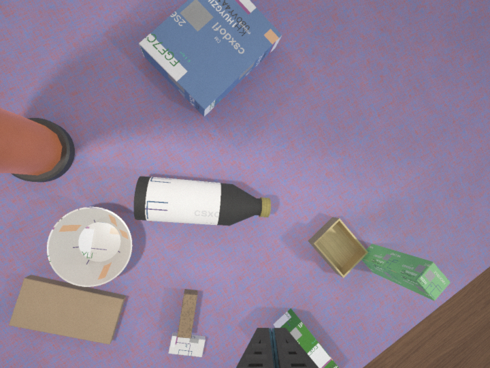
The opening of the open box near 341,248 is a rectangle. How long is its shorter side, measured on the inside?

54mm

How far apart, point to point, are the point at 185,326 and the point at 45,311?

194mm

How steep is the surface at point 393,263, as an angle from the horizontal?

90 deg

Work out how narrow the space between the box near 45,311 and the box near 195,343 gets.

82mm

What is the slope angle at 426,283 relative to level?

0 deg

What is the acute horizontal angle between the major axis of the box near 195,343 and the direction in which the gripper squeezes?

12 deg

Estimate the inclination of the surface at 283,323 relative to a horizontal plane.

90 deg

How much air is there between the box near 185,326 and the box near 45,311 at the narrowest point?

84mm

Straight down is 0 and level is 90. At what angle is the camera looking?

10 deg

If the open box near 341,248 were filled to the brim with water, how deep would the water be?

22mm

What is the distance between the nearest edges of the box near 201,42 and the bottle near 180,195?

104mm

